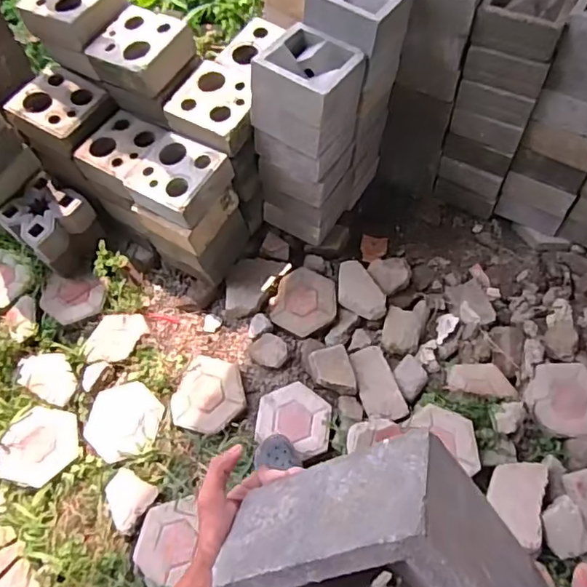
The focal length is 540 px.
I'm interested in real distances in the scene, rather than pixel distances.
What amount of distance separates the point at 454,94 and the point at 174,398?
44.23 inches

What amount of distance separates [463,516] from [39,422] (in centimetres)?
135.4

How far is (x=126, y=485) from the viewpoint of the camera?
140.7 cm

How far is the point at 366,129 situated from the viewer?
58.35 inches

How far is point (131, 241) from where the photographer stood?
65.44 inches

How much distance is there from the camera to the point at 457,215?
5.725 ft

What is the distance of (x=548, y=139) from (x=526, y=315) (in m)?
0.52

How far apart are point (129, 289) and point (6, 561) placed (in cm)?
75.1

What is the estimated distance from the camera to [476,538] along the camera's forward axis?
15.46 inches

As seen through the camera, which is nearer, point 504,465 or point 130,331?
point 504,465

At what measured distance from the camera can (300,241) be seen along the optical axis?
168.1 centimetres

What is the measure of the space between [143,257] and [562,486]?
1.33 m

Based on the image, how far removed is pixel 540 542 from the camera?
4.287 ft

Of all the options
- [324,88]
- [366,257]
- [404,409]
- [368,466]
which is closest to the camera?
[368,466]

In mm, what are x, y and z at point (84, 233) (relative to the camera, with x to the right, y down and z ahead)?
(-625, -179, 1598)

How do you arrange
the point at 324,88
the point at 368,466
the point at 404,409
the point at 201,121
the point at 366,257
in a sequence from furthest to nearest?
the point at 366,257
the point at 404,409
the point at 201,121
the point at 324,88
the point at 368,466

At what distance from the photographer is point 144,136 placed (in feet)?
4.63

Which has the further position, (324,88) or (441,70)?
(441,70)

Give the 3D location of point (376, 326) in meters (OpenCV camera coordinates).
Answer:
(0.243, 0.097, 1.579)

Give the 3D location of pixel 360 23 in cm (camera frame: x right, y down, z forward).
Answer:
(14.6, -59.0, 114.4)

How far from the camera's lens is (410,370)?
1525 mm

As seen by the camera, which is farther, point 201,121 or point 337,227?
point 337,227

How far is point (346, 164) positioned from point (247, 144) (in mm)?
290
